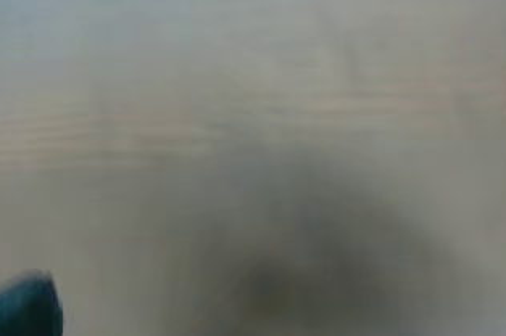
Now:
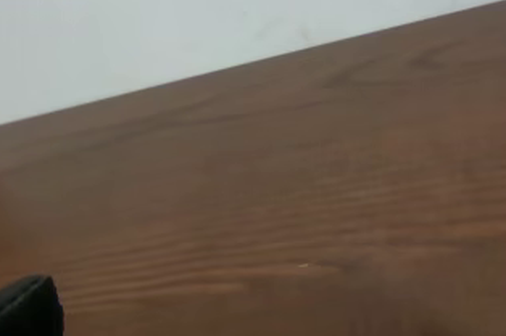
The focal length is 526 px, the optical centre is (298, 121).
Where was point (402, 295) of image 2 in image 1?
[281, 161]
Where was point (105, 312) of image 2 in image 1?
[10, 171]
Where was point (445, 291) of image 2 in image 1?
[317, 159]
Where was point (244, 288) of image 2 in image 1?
[144, 151]
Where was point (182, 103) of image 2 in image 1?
out of view
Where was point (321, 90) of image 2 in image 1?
out of view
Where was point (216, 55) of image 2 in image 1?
out of view
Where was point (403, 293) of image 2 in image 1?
[283, 160]
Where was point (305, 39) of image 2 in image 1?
out of view
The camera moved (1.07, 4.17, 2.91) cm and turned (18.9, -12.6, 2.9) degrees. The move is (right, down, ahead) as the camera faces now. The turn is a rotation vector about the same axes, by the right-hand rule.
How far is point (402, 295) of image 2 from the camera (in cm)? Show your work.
In image 1: (281, 161)
Lens distortion: small
Without the rotation = (281, 161) rotated by (-18.9, 12.6, -2.9) degrees = (410, 348)
Shift in y = 348 - 295 = 53 px
Pixels from centre = 348 - 121 = 227 px
Depth = (focal length * move down - pixels from centre * move ahead) / shift = (526 * 4.17 - 227 * 2.91) / 53 = (2193.42 - 660.57) / 53 = 1532.85 / 53 = 28.9 cm
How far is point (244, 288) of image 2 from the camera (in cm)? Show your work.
In image 1: (144, 151)
Lens distortion: small
Without the rotation = (144, 151) rotated by (-18.9, 12.6, -2.9) degrees = (264, 336)
Shift in y = 336 - 288 = 48 px
Pixels from centre = 336 - 121 = 215 px
Depth = (focal length * move down - pixels from centre * move ahead) / shift = (526 * 4.17 - 215 * 2.91) / 48 = (2193.42 - 625.65) / 48 = 1567.77 / 48 = 32.7 cm
